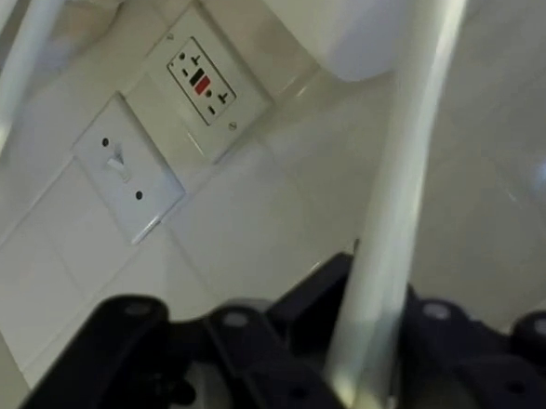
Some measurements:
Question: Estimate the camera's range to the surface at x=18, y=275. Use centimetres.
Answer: 65.5

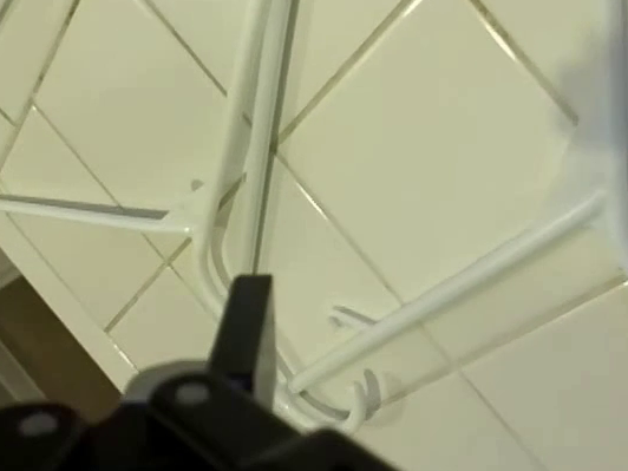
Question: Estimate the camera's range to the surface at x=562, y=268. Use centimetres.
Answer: 28.6

